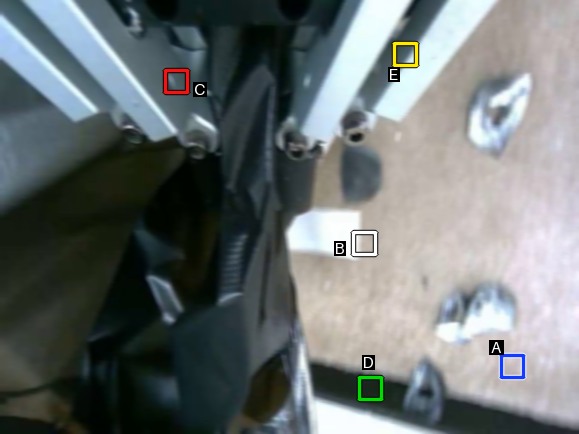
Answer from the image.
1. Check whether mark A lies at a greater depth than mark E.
yes
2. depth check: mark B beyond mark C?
yes
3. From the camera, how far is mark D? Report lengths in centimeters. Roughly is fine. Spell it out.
forty-five centimetres
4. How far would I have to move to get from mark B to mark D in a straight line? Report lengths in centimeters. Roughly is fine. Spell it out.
eighteen centimetres
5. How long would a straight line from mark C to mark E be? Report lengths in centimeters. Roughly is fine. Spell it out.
six centimetres
